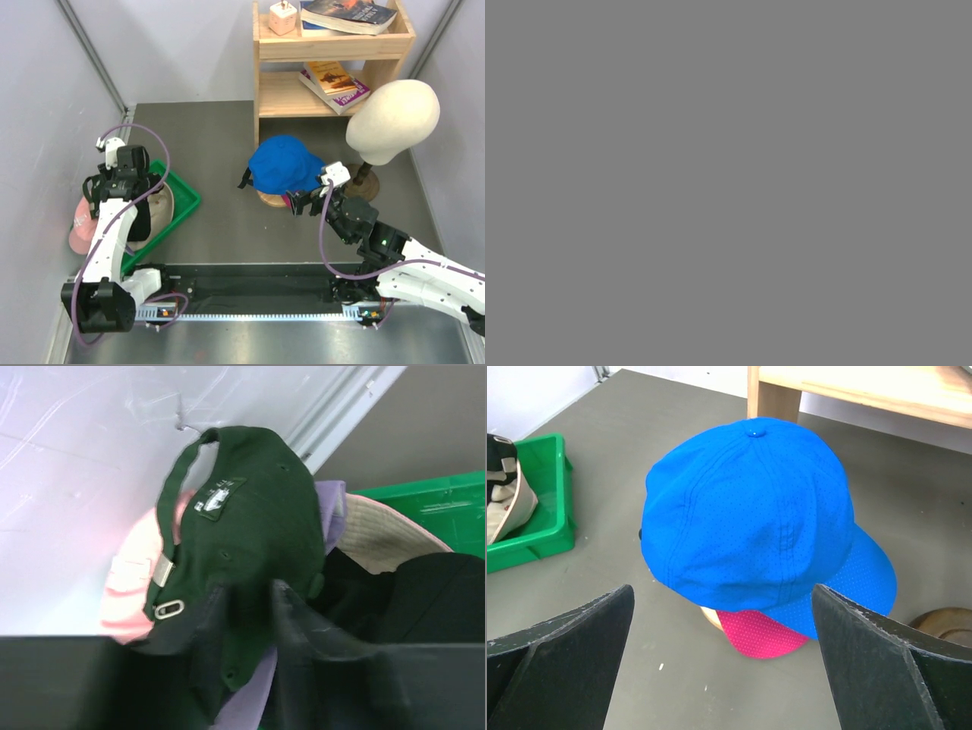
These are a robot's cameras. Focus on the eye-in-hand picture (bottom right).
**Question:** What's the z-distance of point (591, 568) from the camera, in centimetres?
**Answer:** 44.9cm

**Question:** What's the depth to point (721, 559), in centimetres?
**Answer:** 21.9cm

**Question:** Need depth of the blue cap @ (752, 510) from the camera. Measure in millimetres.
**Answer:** 210mm

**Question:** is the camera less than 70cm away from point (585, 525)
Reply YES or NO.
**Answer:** YES

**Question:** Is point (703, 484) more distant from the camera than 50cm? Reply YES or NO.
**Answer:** NO

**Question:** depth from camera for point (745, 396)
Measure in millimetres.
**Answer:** 685mm

